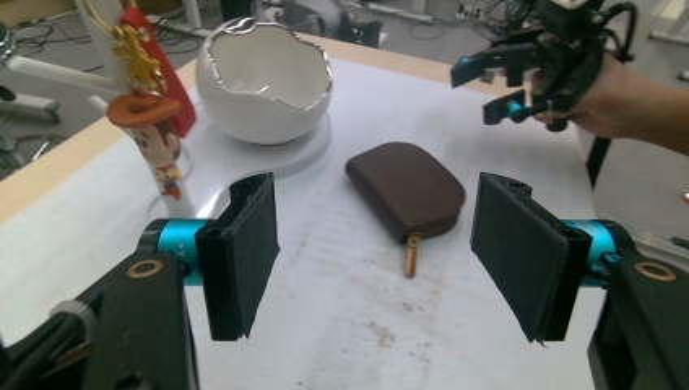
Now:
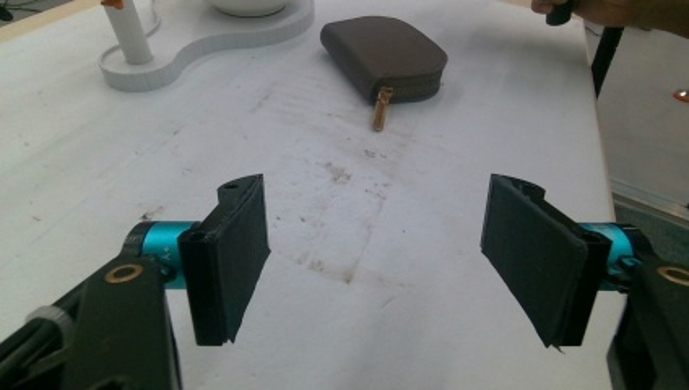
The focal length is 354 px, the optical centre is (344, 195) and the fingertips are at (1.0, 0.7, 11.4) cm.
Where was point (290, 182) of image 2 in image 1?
[341, 350]
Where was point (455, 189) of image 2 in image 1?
[490, 342]
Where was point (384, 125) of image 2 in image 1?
[416, 270]
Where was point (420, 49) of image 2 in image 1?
[440, 185]
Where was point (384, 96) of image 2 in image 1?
[414, 241]
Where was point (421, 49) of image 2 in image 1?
[441, 185]
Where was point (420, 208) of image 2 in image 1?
[462, 371]
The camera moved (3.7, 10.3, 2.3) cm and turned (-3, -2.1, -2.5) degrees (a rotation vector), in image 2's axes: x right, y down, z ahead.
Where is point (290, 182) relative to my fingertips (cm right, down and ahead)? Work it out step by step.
Same point in image 1: (341, 350)
Lens distortion: small
Corrected for the turn = (341, 350) rotated by (3, 2.1, 2.5) degrees = (348, 328)
Shift in y = 328 - 182 = 146 px
Pixels from centre = 328 - 195 = 133 px
Depth = (focal length · move down - pixels from centre · move ahead) / shift = (354 · 10.3 - 133 · 2.3) / 146 = (3646.2 - 305.9) / 146 = 3340.3 / 146 = 22.9 cm
Right of the camera = (x - centre x) · depth / focal length = (290 - 344) · 22.9 / 354 = -3.5 cm
Down from the camera = (y - centre y) · depth / focal length = (182 - 195) · 22.9 / 354 = -0.8 cm
Offset = (right, down, depth) - fingertips = (-3.5, -0.8, 22.9) - (1.0, 0.7, 11.4) = (-4.5, -1.5, 11.5) cm
Is that point where the fingertips would close? no
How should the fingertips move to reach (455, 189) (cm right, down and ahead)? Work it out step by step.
Same point in image 1: (490, 342)
Lens distortion: small
Corrected for the turn = (490, 342) rotated by (3, 2.1, 2.5) degrees = (496, 329)
Shift in y = 329 - 189 = 140 px
Pixels from centre = 329 - 195 = 134 px
Depth = (focal length · move down - pixels from centre · move ahead) / shift = (354 · 10.3 - 134 · 2.3) / 140 = (3646.2 - 308.2) / 140 = 3338 / 140 = 23.8 cm
Right of the camera = (x - centre x) · depth / focal length = (455 - 344) · 23.8 / 354 = 7.5 cm
Down from the camera = (y - centre y) · depth / focal length = (189 - 195) · 23.8 / 354 = -0.4 cm
Offset = (right, down, depth) - fingertips = (7.5, -0.4, 23.8) - (1.0, 0.7, 11.4) = (6.5, -1.1, 12.4) cm
Is that point where the fingertips would close? no
